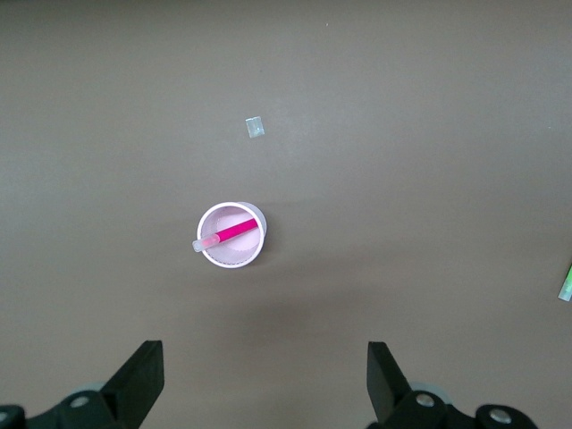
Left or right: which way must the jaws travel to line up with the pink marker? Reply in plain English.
My answer: left.
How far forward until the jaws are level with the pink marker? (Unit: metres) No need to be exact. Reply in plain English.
Roughly 0.33 m ahead of the tips.
